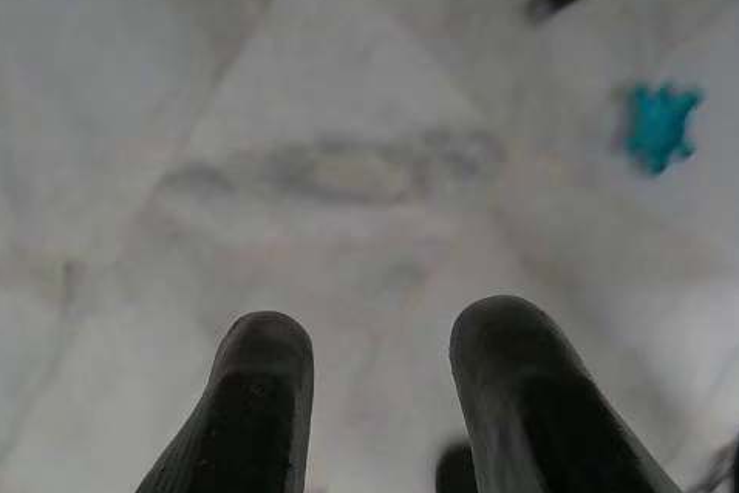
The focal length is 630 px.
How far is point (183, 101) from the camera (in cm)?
73.6
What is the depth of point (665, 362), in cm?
63.1
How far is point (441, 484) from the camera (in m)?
0.65
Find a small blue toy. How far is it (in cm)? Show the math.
Pixel: (659, 118)
Opposite edges: (653, 175), (668, 85)
Size in pixels = √((668 − 653)² + (175 − 85)²) = 91 px
Real size ≈ 9.1 cm
Distance from the camera = focal length × real size / size in pixels = 630 × 9.1 / 91 = 63.0 cm
